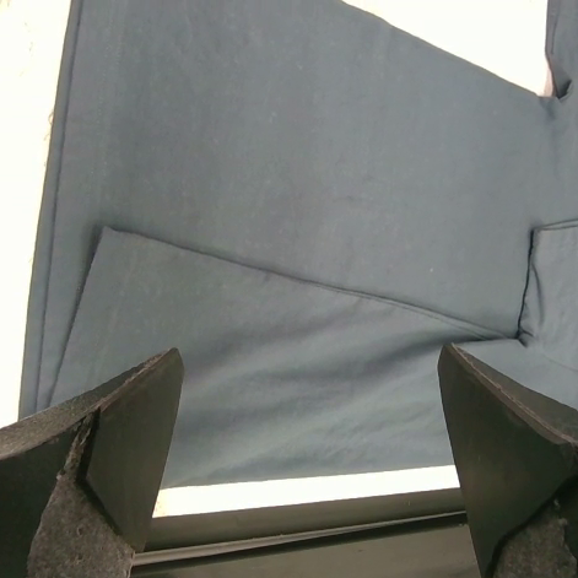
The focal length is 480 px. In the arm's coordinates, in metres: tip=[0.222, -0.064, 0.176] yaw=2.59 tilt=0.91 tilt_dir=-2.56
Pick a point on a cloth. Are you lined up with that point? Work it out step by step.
Cloth: pixel (338, 196)
Spot straight below the gripper: (180, 308)
Gap right in the image ≈ 0.112 m
Gap up in the image ≈ 0.072 m
Image right, in the arm's axes = (cos(yaw), sin(yaw)) = (cos(2.59), sin(2.59)) = (-0.852, 0.524)
Image up, in the arm's axes = (-sin(yaw), cos(yaw)) = (-0.524, -0.852)
Move = gap right * image right + gap up * image up = 0.112 * (-0.852, 0.524) + 0.072 * (-0.524, -0.852) = (-0.133, -0.003) m
Goal = tip + move = (0.222, -0.064) + (-0.133, -0.003) = (0.089, -0.067) m
Length of the move = sqrt((-0.133)^2 + (-0.003)^2) = 0.133 m
Lined up (within 0.02 m)? 0.133 >= 0.02, so no
